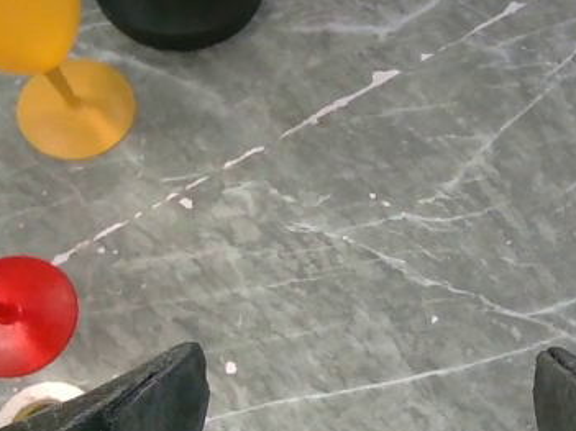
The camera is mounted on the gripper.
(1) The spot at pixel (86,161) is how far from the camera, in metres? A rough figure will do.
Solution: 0.45 metres.
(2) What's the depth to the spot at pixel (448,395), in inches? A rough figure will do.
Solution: 15 inches.
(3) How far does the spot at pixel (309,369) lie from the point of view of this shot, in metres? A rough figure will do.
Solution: 0.40 metres.
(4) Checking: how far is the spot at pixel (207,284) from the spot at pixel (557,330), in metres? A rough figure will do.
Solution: 0.23 metres.
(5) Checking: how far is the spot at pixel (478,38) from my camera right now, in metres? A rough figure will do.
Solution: 0.48 metres.
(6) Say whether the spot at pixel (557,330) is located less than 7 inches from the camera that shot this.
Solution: No.
